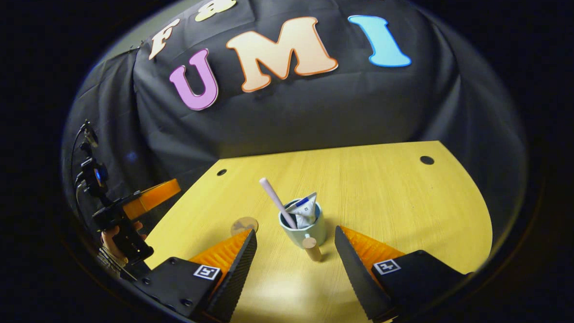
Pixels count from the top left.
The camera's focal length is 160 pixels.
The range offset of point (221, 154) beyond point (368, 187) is 0.40 metres.
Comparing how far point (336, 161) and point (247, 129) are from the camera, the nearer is point (336, 161).
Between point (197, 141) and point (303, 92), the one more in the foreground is point (303, 92).
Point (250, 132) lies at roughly 0.66 metres from the camera.
